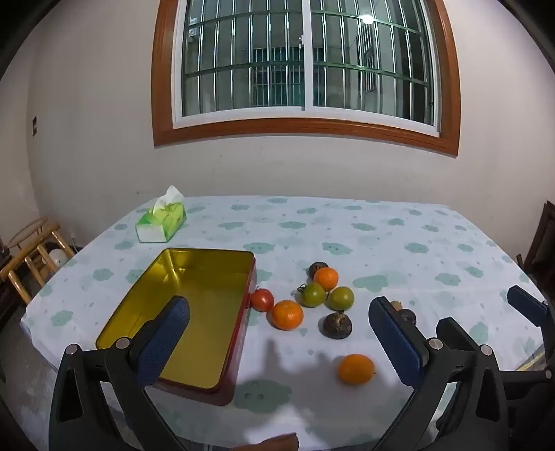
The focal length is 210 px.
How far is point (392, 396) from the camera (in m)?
0.165
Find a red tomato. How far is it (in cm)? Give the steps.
Location: (263, 298)
Opposite edges: (262, 288), (262, 312)
Size in pixels = 312 − 288 = 24 px
Physical size ≈ 3.4 cm
Distance = focal length × physical size ÷ size in pixels = 210 × 3.4 ÷ 24 = 29.8 cm
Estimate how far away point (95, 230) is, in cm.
119.9
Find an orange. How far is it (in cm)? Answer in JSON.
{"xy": [355, 370], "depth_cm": 18.4}
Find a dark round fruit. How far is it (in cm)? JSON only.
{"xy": [338, 326], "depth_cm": 24.5}
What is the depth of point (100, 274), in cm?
34.7
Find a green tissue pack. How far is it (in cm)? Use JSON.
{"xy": [159, 224], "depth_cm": 45.4}
